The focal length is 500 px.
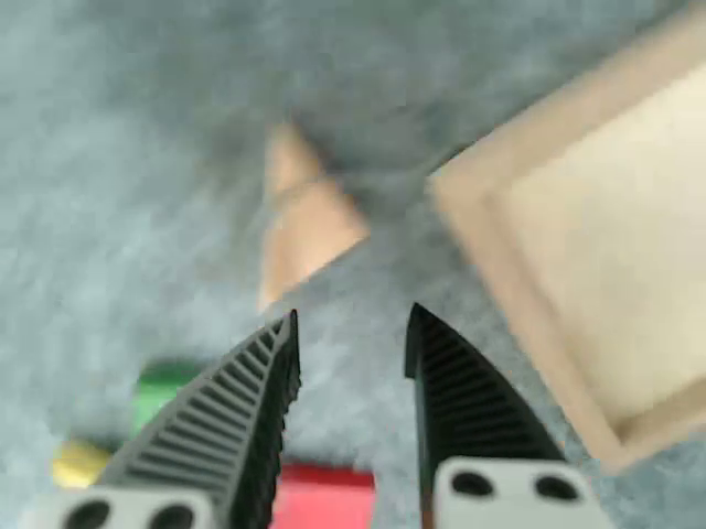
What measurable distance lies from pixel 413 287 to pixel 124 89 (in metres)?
0.088

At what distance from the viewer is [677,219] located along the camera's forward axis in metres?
0.136

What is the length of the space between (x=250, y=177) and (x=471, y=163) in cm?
5.5

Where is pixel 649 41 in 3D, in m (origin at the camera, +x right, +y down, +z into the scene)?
(0.069, -0.052, 0.115)

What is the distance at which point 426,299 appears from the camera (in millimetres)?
144

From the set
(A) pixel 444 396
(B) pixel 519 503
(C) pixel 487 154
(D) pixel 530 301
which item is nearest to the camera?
(B) pixel 519 503

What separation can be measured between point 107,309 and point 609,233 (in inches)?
5.54

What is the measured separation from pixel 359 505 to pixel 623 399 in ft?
0.311

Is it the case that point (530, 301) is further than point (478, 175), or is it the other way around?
point (530, 301)

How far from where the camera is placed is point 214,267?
136 mm

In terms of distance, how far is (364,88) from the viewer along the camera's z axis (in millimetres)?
118

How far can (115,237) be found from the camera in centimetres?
13.1

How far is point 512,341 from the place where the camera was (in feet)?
0.495

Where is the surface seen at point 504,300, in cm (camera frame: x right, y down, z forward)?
(4.4, 1.0, 14.4)

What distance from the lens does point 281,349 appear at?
11.3 cm

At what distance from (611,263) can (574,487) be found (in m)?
0.087

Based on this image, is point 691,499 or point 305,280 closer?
point 305,280

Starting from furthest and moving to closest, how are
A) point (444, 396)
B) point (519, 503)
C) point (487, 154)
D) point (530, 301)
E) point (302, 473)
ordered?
point (302, 473) → point (530, 301) → point (487, 154) → point (444, 396) → point (519, 503)

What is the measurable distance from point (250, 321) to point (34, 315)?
0.196 feet

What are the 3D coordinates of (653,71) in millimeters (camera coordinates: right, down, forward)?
(69, -44, 113)

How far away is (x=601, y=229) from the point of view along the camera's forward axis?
137 mm

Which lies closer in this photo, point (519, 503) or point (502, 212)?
point (519, 503)

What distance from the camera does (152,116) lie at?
11.8cm
